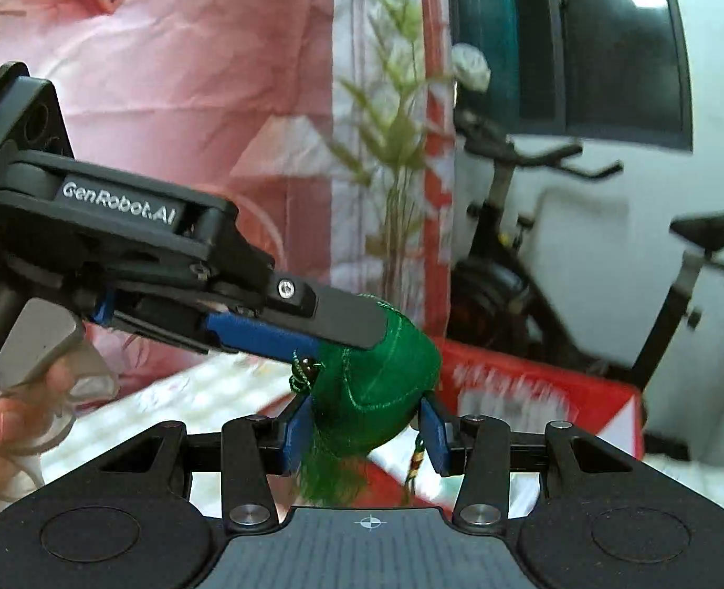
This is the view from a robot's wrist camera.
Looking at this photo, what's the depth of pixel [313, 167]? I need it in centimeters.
77.3 cm from the camera.
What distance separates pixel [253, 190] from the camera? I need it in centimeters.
Somewhere near 70.6 cm.
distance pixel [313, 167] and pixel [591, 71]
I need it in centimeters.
Estimated: 112.0 cm.
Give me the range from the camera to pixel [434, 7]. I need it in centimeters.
Close to 85.4 cm.
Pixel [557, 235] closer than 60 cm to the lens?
No.
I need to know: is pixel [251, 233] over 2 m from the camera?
No.
